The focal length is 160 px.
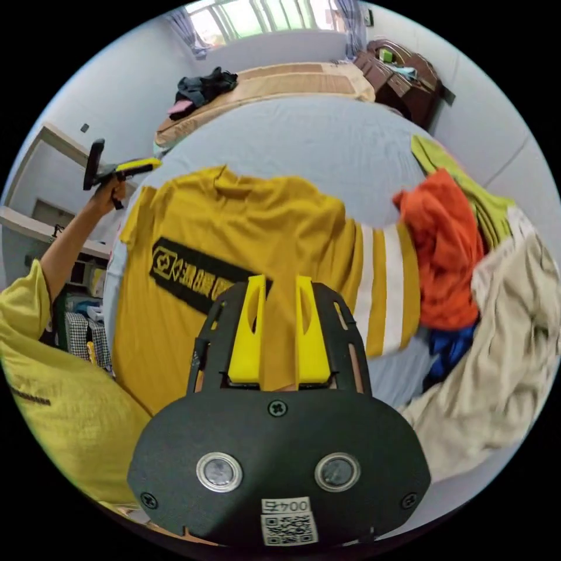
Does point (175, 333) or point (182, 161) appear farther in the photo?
point (182, 161)

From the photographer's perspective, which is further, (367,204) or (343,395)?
(367,204)

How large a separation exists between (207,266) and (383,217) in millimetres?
298

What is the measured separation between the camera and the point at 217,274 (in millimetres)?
221

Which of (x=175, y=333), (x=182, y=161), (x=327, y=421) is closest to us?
(x=327, y=421)

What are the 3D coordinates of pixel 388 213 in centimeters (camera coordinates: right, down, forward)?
(18.9, -12.7, 23.3)

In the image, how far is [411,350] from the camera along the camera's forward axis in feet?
0.542

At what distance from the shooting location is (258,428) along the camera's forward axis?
39 millimetres

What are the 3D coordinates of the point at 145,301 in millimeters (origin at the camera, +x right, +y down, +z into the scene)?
(-257, 31, 242)

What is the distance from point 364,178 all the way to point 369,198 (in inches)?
1.90

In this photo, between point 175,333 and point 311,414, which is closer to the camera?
point 311,414

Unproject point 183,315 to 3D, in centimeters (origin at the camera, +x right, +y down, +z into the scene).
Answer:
(-15.3, 4.7, 22.3)

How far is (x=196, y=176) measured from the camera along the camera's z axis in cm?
25.8

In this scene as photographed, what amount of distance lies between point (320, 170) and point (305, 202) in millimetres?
117

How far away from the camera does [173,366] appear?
0.219m

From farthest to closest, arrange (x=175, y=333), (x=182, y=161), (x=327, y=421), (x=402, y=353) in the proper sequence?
1. (x=182, y=161)
2. (x=175, y=333)
3. (x=402, y=353)
4. (x=327, y=421)

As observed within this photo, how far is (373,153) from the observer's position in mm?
249

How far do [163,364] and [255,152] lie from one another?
18.23 inches

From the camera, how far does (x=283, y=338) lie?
193 millimetres

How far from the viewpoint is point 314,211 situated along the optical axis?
0.668 ft

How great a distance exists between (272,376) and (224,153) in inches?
18.35

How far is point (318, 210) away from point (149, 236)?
0.326 m

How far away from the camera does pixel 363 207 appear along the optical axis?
0.788 ft
